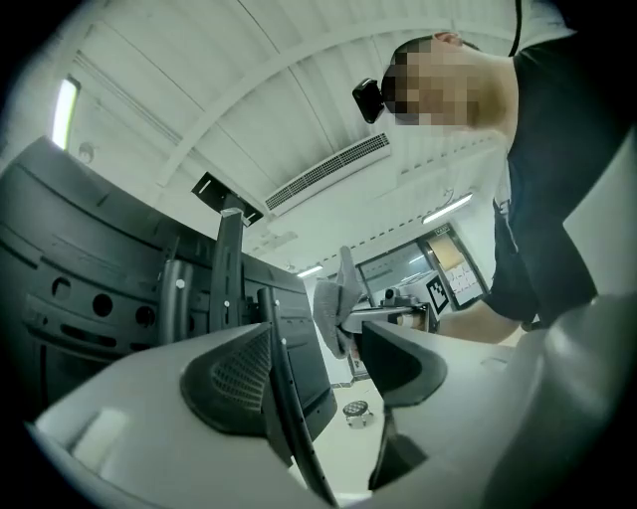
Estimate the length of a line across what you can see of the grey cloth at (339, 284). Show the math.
Real size ≈ 12.4 cm
Endpoints: (327, 346), (347, 247)
Apparent size = √((347 - 327)² + (346 - 247)²) = 101 px
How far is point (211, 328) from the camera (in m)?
0.224
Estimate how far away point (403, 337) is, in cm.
5.9
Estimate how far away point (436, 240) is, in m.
3.154
